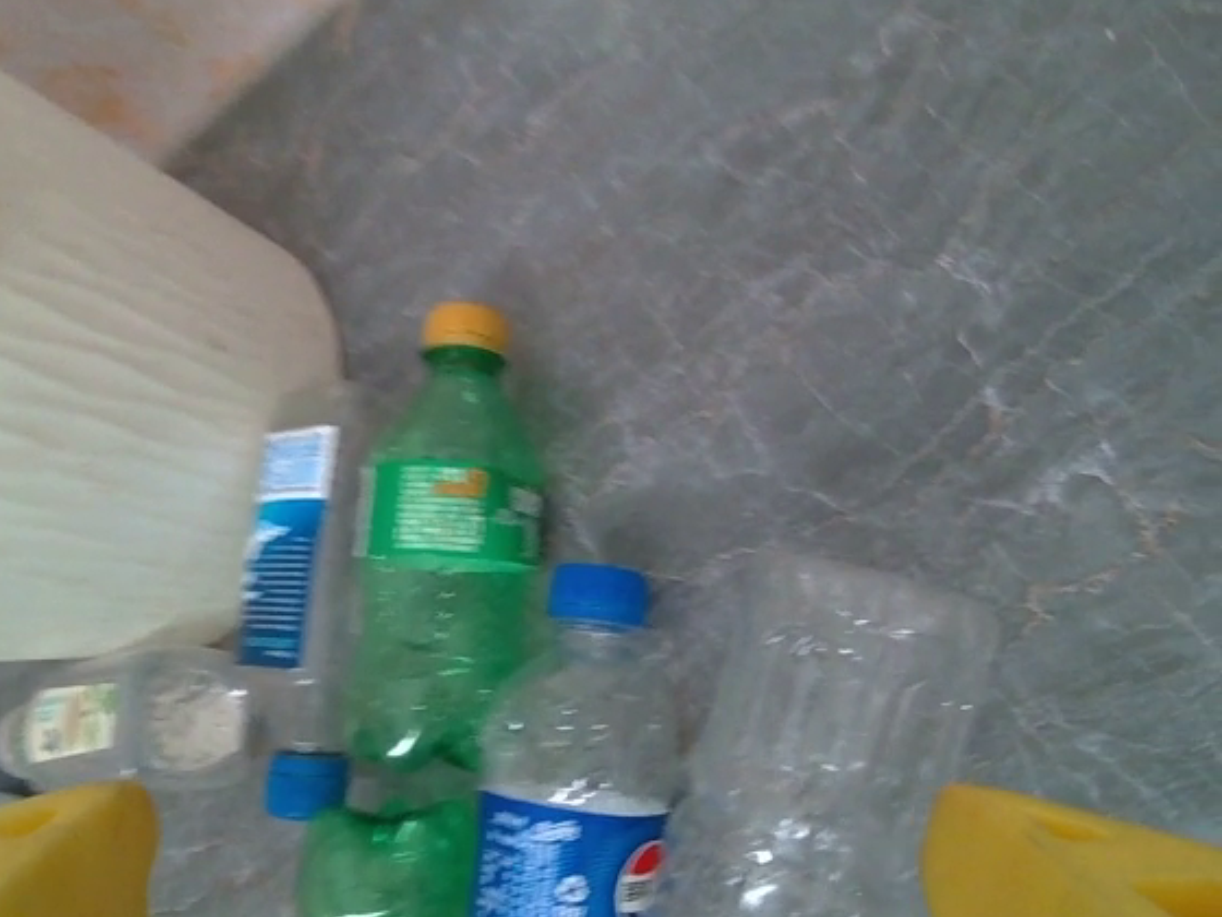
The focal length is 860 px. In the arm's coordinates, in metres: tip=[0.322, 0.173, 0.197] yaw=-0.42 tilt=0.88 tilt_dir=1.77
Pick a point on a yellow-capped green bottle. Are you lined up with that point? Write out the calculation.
Yellow-capped green bottle: at (450, 555)
Going straight down, the gripper lands at: (889, 753)
Gap right in the picture ≈ -0.119 m
Gap up in the picture ≈ 0.058 m
Picture right, in the arm's axes = (cos(yaw), sin(yaw)) = (cos(-0.42), sin(-0.42)) = (0.913, -0.408)
Picture up, in the arm's axes = (-sin(yaw), cos(yaw)) = (0.408, 0.913)
Move = gap right · picture right + gap up · picture up = -0.119 · (0.913, -0.408) + 0.058 · (0.408, 0.913) = (-0.085, 0.102) m
New position = tip + move = (0.322, 0.173) + (-0.085, 0.102) = (0.237, 0.275) m
Distance to move = √((-0.085)² + 0.102²) = 0.133 m
Lined up (within 0.02 m)? 0.133 ≥ 0.02, so no
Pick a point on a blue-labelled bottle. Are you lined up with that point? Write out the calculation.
Blue-labelled bottle: at (291, 566)
Going straight down, the gripper lands at: (889, 753)
Gap right in the picture ≈ -0.193 m
Gap up in the picture ≈ 0.061 m
Picture right, in the arm's axes = (cos(yaw), sin(yaw)) = (cos(-0.42), sin(-0.42)) = (0.913, -0.408)
Picture up, in the arm's axes = (-sin(yaw), cos(yaw)) = (0.408, 0.913)
Move = gap right · picture right + gap up · picture up = -0.193 · (0.913, -0.408) + 0.061 · (0.408, 0.913) = (-0.151, 0.134) m
New position = tip + move = (0.322, 0.173) + (-0.151, 0.134) = (0.171, 0.307) m
Distance to move = √((-0.151)² + 0.134²) = 0.202 m
Lined up (within 0.02 m)? 0.202 ≥ 0.02, so no
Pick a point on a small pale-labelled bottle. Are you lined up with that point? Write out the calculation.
Small pale-labelled bottle: at (127, 725)
Going straight down, the gripper lands at: (889, 753)
Gap right in the picture ≈ -0.273 m
Gap up in the picture ≈ 0.004 m
Picture right, in the arm's axes = (cos(yaw), sin(yaw)) = (cos(-0.42), sin(-0.42)) = (0.913, -0.408)
Picture up, in the arm's axes = (-sin(yaw), cos(yaw)) = (0.408, 0.913)
Move = gap right · picture right + gap up · picture up = -0.273 · (0.913, -0.408) + 0.004 · (0.408, 0.913) = (-0.248, 0.115) m
New position = tip + move = (0.322, 0.173) + (-0.248, 0.115) = (0.074, 0.288) m
Distance to move = √((-0.248)² + 0.115²) = 0.273 m
Lined up (within 0.02 m)? 0.273 ≥ 0.02, so no
